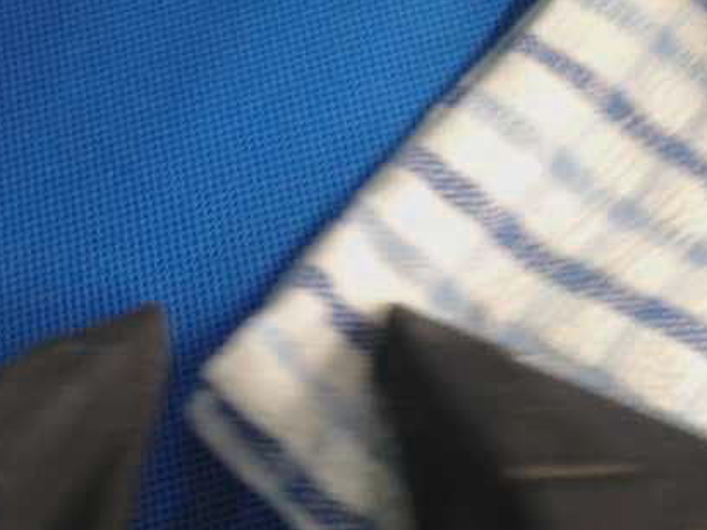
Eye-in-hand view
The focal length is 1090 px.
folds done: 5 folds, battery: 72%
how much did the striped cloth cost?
the photo can't tell me what it cost.
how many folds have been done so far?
5 folds
How far is point [91, 180] beyond point [486, 462] as seen from the camera? I need it in m. Digits only.
0.076
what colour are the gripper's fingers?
dark grey or black
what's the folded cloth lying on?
a blue woven fabric surface
At what distance from the camera does point [309, 179] appear? I need it in m. Digits only.
0.179
